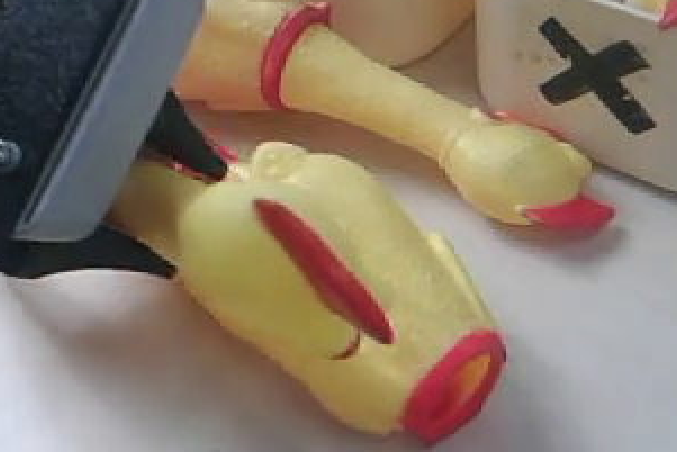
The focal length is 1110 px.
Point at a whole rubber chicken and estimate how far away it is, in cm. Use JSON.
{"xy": [351, 297], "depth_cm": 38.2}
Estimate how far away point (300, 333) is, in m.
0.401
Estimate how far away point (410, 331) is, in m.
0.406
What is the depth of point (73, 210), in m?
0.272
